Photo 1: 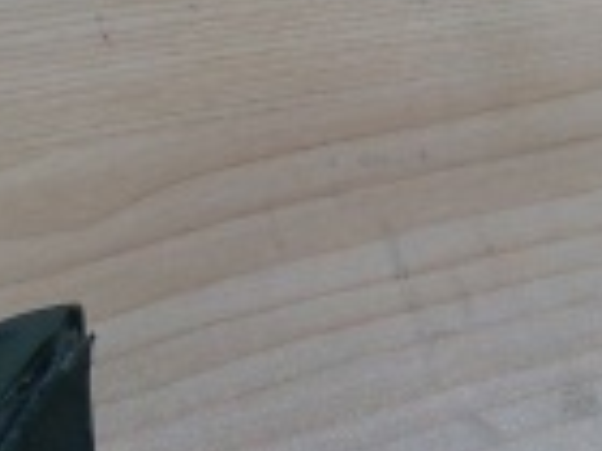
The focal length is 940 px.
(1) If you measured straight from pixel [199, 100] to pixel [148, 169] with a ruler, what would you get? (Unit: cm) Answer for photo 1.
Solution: ~2.0 cm
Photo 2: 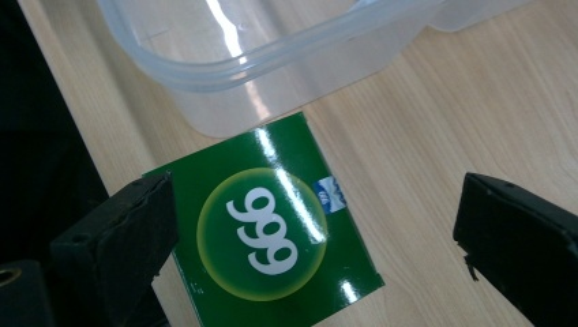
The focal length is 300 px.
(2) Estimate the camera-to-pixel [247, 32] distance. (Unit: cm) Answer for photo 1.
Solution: ~20.6 cm
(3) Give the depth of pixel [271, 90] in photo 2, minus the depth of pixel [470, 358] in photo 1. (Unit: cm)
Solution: 6.4 cm
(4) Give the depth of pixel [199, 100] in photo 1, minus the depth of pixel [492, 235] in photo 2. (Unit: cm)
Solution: 11.7 cm
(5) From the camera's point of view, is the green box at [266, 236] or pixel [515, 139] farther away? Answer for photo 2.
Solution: Pixel [515, 139]
